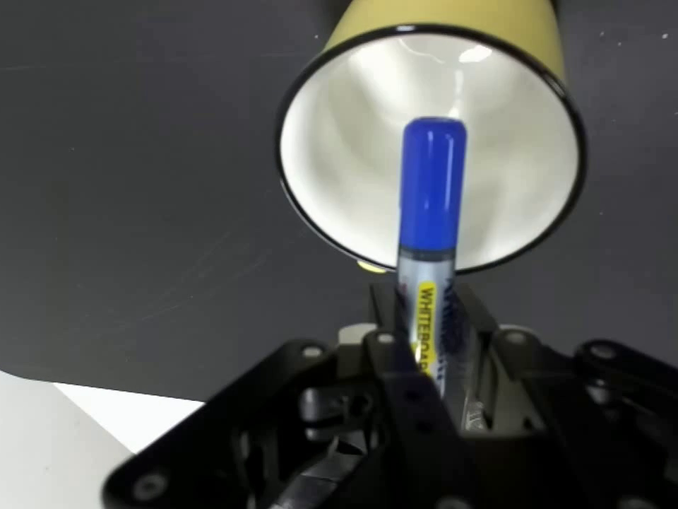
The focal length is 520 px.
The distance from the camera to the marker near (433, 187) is 14.3 cm.
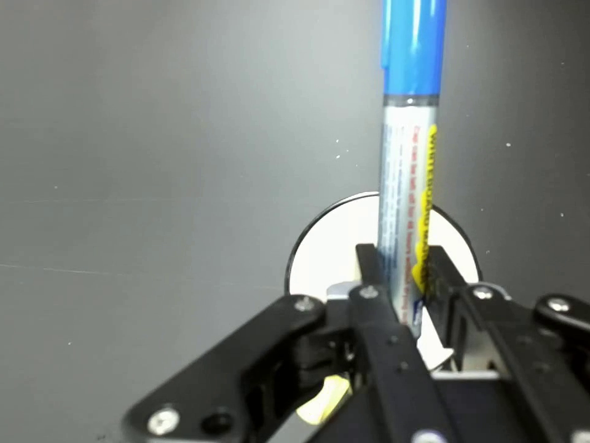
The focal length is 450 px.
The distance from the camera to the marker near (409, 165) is 14.4 cm.
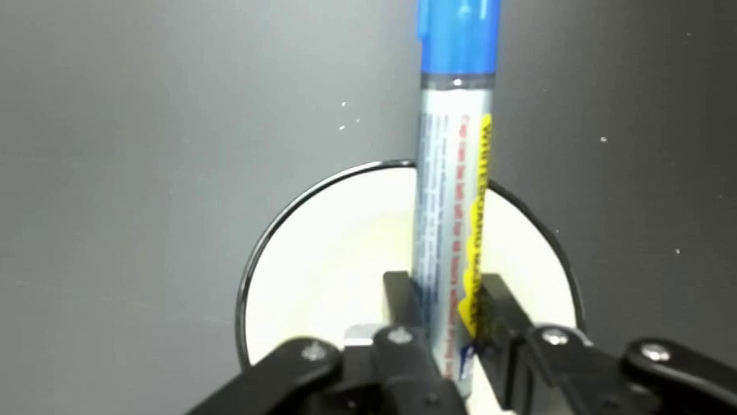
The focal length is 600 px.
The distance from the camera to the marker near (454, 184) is 14.9 cm.
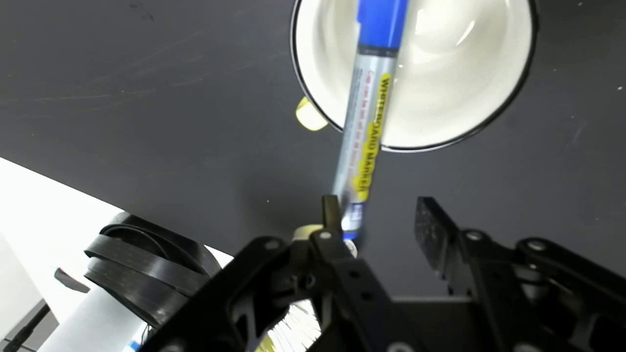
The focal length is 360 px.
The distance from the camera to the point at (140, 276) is 46.5 cm.
